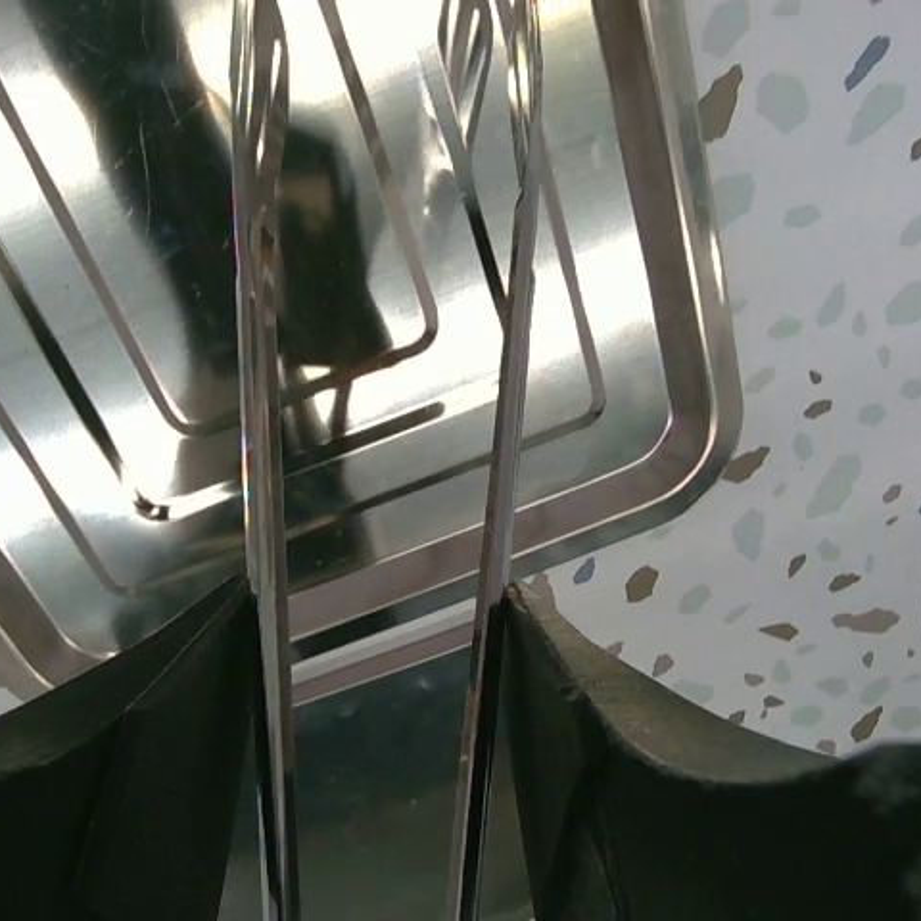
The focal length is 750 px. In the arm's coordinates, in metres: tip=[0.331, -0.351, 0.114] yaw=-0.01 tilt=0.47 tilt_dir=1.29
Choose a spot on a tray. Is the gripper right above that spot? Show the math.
Tray: pixel (666, 327)
Going straight down, the gripper lands at: (346, 428)
Offset right in the image ≈ 0.102 m
Offset up in the image ≈ 0.031 m
Image right, in the arm's axes = (cos(yaw), sin(yaw)) = (cos(-0.01), sin(-0.01)) = (1.000, -0.010)
Image up, in the arm's axes = (-sin(yaw), cos(yaw)) = (0.010, 1.000)
Move = offset right × image right + offset up × image up = 0.102 × (1.000, -0.010) + 0.031 × (0.010, 1.000) = (0.102, 0.030) m
Target = tip + move = (0.331, -0.351) + (0.102, 0.030) = (0.433, -0.321) m
Distance to move = √(0.102² + 0.030²) = 0.106 m
Lined up (within 0.02 m)? 0.106 ≥ 0.02, so no
